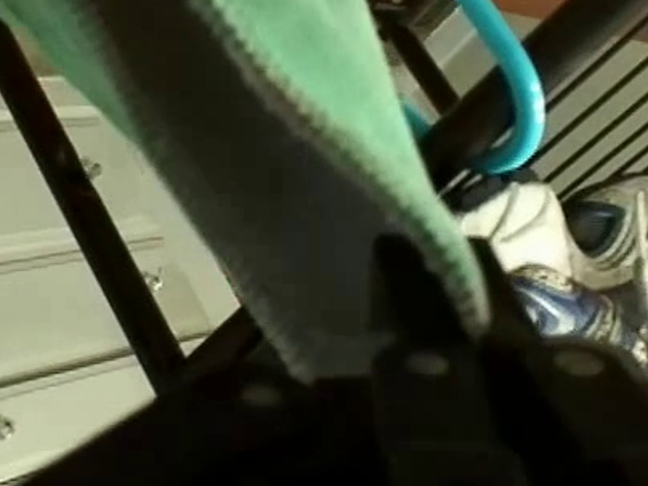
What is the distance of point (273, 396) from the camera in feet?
0.39

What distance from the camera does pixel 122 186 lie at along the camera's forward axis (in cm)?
226.4

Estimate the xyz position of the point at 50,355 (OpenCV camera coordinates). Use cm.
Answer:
(-46.3, 18.9, 196.1)

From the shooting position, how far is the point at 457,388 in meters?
0.12

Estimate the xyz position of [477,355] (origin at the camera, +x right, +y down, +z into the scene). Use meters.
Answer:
(0.017, 0.013, 0.138)

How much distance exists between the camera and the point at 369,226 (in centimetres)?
16.3

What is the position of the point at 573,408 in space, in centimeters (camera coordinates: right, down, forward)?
(2.5, 1.7, 12.3)

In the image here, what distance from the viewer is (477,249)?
0.16 m

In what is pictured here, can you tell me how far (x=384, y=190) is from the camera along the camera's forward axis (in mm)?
153

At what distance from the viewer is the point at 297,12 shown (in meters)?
0.16

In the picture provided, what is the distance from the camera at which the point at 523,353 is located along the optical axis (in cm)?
13.5

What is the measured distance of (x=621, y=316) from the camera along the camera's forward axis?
39.0cm
